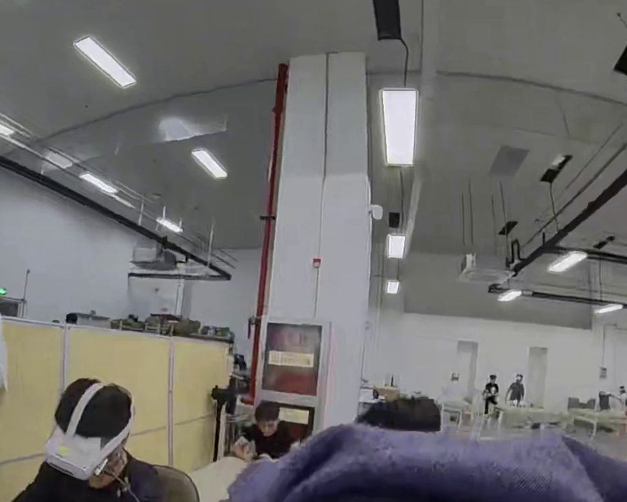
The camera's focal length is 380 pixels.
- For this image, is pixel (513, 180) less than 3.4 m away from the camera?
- no
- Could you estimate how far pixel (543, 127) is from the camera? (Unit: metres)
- approx. 5.49 m
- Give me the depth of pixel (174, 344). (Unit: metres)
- approx. 2.64 m
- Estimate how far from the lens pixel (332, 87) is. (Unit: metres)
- approx. 4.72 m
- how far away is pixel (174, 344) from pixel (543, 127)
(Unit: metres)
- approx. 6.31 m
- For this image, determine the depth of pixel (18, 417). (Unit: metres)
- approx. 1.22 m
